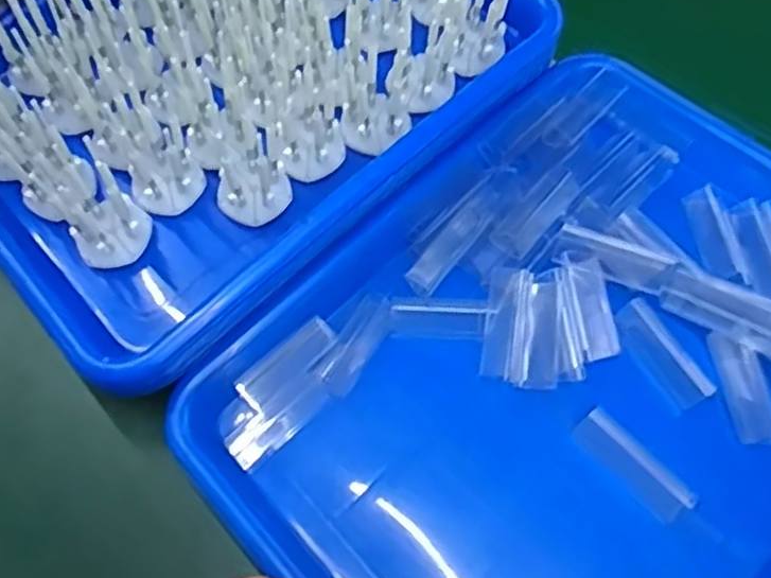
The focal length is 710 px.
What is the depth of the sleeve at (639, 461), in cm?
32.8
